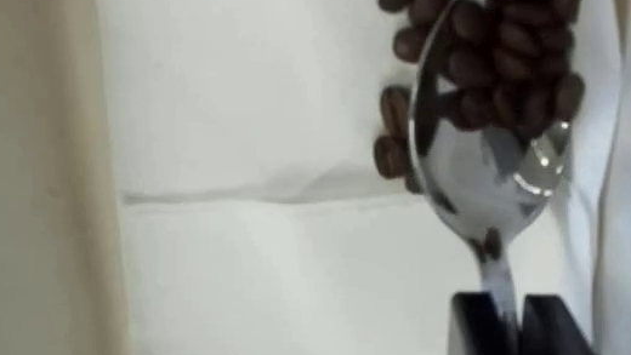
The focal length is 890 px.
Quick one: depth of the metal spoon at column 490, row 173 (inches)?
Approx. 7.2 inches

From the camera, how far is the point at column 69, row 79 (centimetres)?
Approx. 20.7 centimetres

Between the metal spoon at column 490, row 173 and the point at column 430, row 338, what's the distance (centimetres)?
Approx. 5.3 centimetres

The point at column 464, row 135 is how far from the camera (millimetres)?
Approx. 183 millimetres

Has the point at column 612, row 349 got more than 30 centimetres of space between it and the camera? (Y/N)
N

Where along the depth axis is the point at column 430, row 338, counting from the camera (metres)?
Approx. 0.216 metres

